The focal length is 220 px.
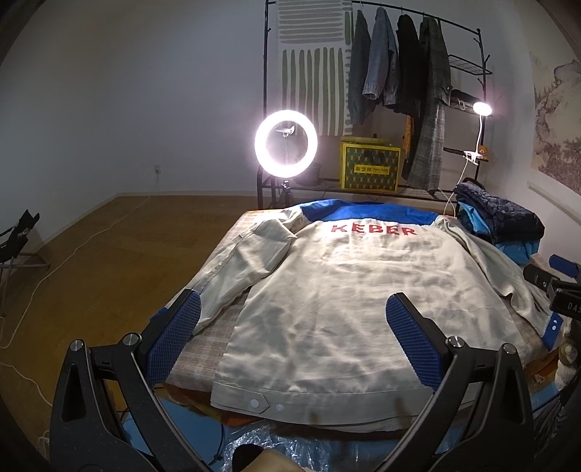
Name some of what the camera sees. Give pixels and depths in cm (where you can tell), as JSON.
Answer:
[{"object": "ring light", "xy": [286, 143]}, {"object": "beige jacket", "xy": [349, 301], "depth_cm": 42.0}]

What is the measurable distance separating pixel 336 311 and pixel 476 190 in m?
0.710

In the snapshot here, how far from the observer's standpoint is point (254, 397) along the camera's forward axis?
261mm

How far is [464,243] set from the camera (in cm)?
51.5

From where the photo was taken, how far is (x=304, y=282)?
1.564ft

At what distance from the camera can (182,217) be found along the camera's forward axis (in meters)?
1.649

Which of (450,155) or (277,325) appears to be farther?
(450,155)

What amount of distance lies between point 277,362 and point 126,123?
2709 mm

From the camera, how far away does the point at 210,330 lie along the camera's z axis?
38.3 centimetres

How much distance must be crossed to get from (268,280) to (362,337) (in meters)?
0.235

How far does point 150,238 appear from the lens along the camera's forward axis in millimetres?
1373

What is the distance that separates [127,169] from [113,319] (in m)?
2.019

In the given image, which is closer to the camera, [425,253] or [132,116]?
[425,253]

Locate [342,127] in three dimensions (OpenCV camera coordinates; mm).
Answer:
(296, -603, 1194)

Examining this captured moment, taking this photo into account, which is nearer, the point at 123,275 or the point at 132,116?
the point at 123,275

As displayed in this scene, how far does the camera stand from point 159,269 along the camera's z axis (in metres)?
1.086

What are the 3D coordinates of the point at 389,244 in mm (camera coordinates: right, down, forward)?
(273, 36, 585)

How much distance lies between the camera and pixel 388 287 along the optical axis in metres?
0.440
